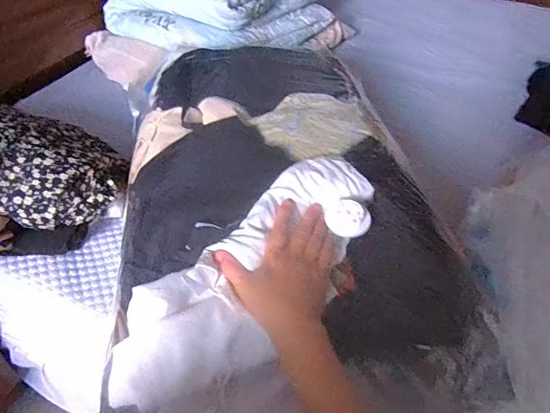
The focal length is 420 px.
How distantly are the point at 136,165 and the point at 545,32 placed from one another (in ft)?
4.67

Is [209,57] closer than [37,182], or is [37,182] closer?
[37,182]

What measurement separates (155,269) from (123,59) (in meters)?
0.64

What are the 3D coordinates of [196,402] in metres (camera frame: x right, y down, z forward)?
(-0.082, 0.200, 0.429)

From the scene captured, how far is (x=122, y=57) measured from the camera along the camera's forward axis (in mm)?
926

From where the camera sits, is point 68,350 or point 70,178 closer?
point 70,178

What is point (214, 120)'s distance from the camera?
0.64 m

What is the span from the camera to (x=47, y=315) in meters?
0.96

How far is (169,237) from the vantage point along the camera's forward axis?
1.625 ft

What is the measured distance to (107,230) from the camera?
669 millimetres

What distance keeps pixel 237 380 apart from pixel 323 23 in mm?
984

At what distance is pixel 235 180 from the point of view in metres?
0.54

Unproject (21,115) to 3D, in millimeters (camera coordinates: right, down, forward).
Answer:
(-406, -146, 634)

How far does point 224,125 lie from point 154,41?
1.407 ft

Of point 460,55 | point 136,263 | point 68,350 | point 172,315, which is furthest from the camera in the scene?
point 460,55

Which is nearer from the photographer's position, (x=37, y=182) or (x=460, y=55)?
(x=37, y=182)

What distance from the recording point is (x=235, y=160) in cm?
56.2

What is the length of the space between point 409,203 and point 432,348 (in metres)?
0.18

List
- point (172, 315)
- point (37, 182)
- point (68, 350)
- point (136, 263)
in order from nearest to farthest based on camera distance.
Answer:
point (172, 315) < point (136, 263) < point (37, 182) < point (68, 350)

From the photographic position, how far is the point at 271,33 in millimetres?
991

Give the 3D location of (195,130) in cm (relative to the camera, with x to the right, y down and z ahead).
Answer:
(-12.4, -11.8, 62.6)

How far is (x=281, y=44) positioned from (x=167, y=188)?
2.055 feet

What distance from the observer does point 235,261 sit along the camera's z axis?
485 millimetres
